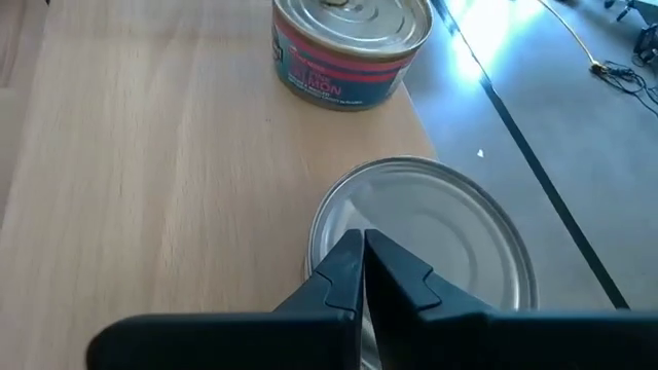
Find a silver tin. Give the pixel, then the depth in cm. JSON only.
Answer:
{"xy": [427, 242], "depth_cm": 13.4}

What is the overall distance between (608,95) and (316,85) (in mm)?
2627

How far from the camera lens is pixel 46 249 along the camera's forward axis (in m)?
0.126

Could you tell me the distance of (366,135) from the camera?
0.187 metres

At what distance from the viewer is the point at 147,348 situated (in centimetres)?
3.5

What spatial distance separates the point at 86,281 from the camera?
0.123 metres

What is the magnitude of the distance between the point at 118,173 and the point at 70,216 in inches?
0.98

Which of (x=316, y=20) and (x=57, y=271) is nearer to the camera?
(x=57, y=271)

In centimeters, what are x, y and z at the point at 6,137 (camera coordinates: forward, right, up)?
(29.1, -29.0, 4.4)

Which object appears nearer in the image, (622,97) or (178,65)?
(178,65)

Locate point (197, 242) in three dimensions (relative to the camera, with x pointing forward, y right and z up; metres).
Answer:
(0.139, -0.057, -0.023)

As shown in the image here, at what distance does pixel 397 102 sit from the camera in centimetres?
20.4

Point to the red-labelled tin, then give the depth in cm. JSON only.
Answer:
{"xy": [350, 46], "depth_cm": 15.4}

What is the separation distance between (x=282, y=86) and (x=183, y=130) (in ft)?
0.197

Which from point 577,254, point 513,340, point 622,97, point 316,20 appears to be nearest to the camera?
point 513,340

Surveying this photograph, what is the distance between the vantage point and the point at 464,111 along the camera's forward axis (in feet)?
5.542

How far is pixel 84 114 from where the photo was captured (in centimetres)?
15.7

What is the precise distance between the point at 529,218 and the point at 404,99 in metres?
1.473

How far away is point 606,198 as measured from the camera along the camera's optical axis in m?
1.621
